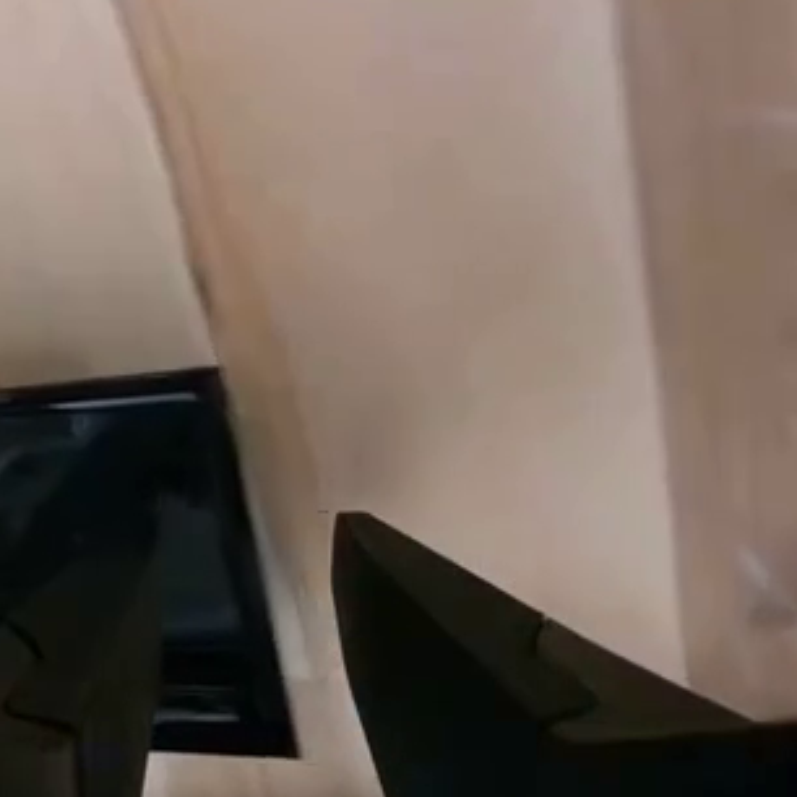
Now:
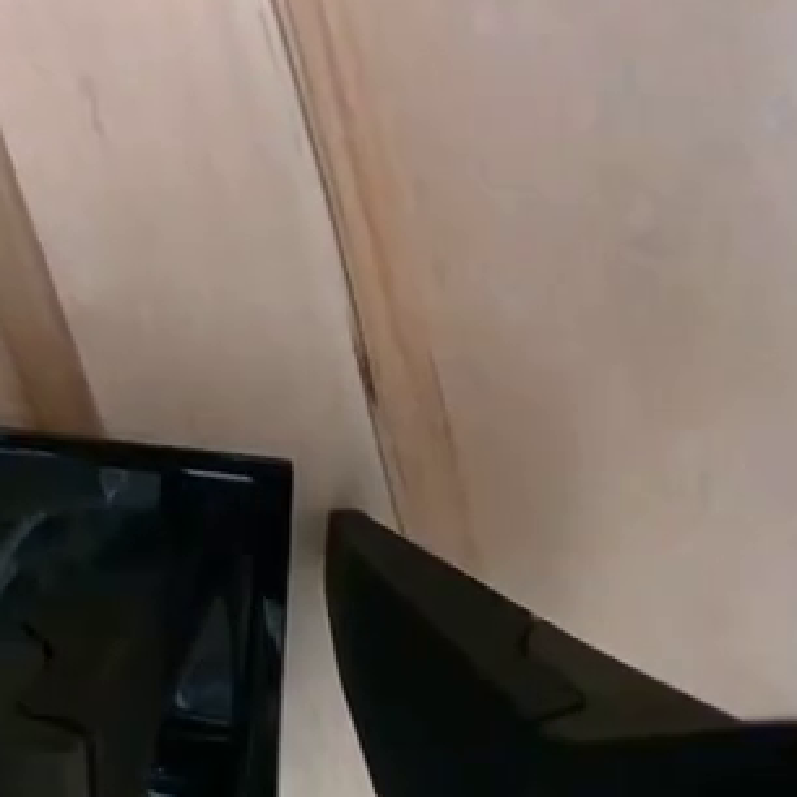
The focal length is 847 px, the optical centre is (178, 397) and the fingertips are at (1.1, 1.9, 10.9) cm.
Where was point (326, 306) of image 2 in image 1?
[162, 231]
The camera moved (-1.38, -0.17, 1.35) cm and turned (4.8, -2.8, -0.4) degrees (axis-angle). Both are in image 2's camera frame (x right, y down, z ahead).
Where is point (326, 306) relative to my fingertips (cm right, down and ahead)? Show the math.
In image 1: (162, 231)
Lens distortion: small
Without the rotation = (162, 231) rotated by (-4.8, 2.8, 0.4) degrees = (204, 304)
Parallax in x = 204 − 326 = -122 px
Pixels from centre = 204 − 178 = 26 px
Depth = (focal length × move right − pixels from centre × move ahead) ÷ parallax = (847 × (-1.38) − 26 × 1.35) ÷ (-122) = (-1168.86 − 35.1) ÷ (-122) = -1203.96 ÷ (-122) = 9.9 cm
Right of the camera = (x − centre x) × depth ÷ focal length = (326 − 178) × 9.9 ÷ 847 = 1.7 cm
Down from the camera = (y − centre y) × depth ÷ focal length = (306 − 397) × 9.9 ÷ 847 = -1.1 cm
From the fingertips = (right, down, depth) − fingertips = (1.7, -1.1, 9.9) − (1.1, 1.9, 10.9) = (0.6, -3.0, -1.0) cm
Would closing now pinch that exact spot? no
